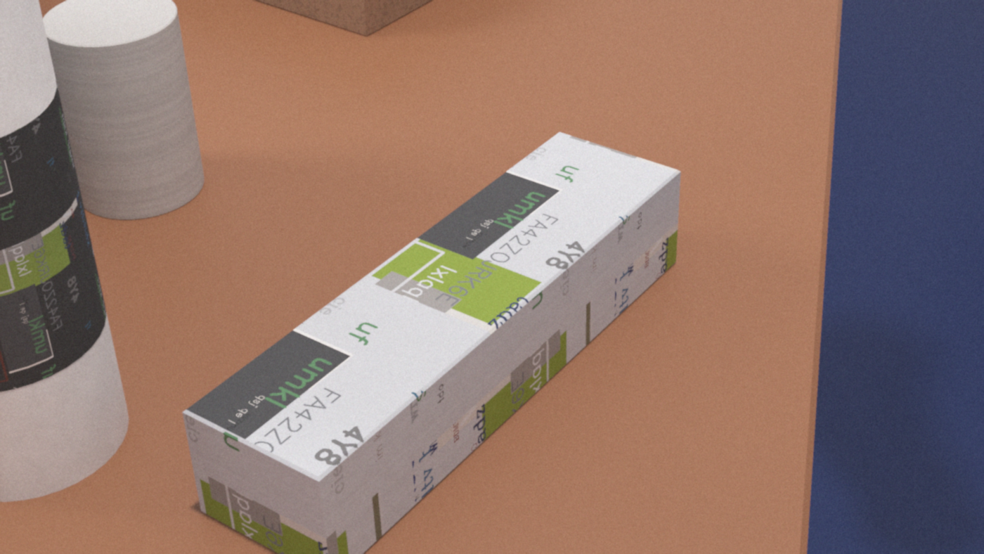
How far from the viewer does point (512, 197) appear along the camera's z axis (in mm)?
489

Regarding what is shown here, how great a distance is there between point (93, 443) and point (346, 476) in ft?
0.302

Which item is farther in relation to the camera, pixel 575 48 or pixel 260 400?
pixel 575 48

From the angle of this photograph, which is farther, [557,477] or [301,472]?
[557,477]

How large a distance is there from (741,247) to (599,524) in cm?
15.0

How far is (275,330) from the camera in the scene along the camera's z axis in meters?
0.497

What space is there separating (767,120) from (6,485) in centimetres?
33.2

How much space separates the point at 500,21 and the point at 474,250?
0.823 ft

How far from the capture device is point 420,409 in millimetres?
410

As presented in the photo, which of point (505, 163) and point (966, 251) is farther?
point (966, 251)

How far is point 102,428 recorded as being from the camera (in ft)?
1.440

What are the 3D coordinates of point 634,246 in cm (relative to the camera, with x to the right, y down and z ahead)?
(4.7, -1.0, 49.0)

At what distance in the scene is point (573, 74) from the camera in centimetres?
64.4

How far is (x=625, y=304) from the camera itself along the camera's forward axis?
49.9 cm

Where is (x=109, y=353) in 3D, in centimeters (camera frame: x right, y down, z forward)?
(-11.3, 2.3, 43.9)

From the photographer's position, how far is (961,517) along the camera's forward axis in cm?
150.0

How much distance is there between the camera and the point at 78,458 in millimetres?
434
